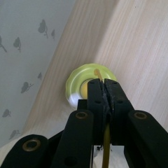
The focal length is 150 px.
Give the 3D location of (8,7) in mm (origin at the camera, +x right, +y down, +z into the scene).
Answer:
(-69, -70, 141)

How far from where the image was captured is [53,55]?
29.4 cm

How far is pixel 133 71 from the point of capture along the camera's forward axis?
28.7 centimetres

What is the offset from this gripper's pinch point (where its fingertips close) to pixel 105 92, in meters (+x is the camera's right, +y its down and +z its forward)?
(0.003, -0.001, 0.005)

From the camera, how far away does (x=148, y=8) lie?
0.934 feet

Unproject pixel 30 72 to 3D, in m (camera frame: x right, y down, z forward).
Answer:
(-0.080, -0.017, 0.230)

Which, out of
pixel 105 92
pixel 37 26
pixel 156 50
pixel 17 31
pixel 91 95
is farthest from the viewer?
pixel 156 50

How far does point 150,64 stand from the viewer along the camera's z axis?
283mm

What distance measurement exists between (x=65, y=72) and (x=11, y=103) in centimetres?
11.7

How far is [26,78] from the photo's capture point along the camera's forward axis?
0.751ft

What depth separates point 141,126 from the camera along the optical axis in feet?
0.21

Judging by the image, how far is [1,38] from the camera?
147 mm

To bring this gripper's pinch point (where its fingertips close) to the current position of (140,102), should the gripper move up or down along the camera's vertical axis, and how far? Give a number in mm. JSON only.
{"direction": "down", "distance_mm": 28}

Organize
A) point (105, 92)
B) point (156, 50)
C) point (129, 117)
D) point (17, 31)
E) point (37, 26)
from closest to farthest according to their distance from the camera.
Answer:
point (129, 117) → point (105, 92) → point (17, 31) → point (37, 26) → point (156, 50)

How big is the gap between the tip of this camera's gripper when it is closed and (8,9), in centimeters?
11.5

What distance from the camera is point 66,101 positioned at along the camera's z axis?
0.30 m

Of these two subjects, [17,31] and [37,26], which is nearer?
[17,31]

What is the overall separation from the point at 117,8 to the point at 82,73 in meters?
0.15

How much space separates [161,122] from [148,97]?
5.2cm

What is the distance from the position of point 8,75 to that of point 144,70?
0.754ft

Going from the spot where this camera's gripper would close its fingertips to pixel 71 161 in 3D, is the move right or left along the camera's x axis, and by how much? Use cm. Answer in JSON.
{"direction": "left", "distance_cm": 1.7}

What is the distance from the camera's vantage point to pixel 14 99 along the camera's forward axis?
217 millimetres

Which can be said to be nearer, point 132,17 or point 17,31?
point 17,31

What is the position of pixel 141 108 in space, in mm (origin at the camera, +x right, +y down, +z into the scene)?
(109, 47, 287)

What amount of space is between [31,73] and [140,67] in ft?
0.64

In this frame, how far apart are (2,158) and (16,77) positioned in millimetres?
213
